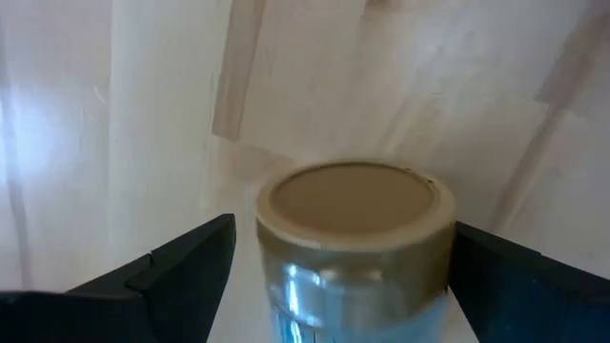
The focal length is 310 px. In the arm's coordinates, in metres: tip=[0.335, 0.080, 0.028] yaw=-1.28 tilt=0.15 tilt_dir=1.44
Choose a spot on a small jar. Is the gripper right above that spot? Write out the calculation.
Small jar: pixel (353, 224)
Going straight down, the gripper lands at: (336, 228)
Gap right in the picture: about 0.005 m
Gap up in the picture: about 0.013 m
Picture right, in the arm's axes = (cos(yaw), sin(yaw)) = (cos(-1.28), sin(-1.28)) = (0.287, -0.958)
Picture up, in the arm's axes = (-sin(yaw), cos(yaw)) = (0.958, 0.287)
Move = gap right * picture right + gap up * picture up = 0.005 * (0.287, -0.958) + 0.013 * (0.958, 0.287) = (0.014, -0.001) m
Target = tip + move = (0.335, 0.080) + (0.014, -0.001) = (0.349, 0.079) m
Length of the move = sqrt(0.014^2 + (-0.001)^2) = 0.014 m
Lined up (within 0.02 m)? 0.014 < 0.02, so yes
